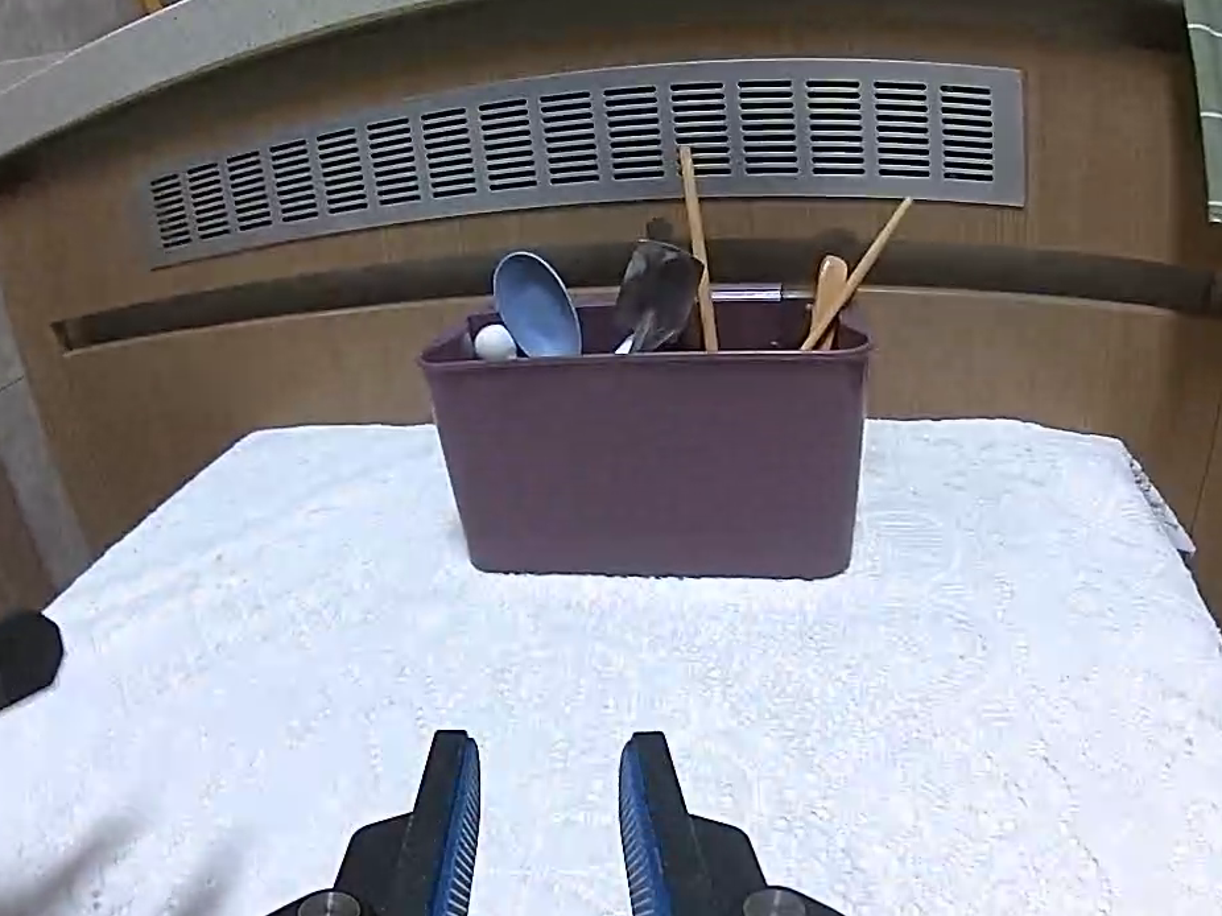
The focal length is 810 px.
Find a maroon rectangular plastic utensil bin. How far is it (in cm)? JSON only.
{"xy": [599, 465], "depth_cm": 33.7}
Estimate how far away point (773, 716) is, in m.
0.278
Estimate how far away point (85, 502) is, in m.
0.698
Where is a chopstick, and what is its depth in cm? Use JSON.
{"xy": [826, 309], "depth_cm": 33.2}
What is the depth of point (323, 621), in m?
0.365
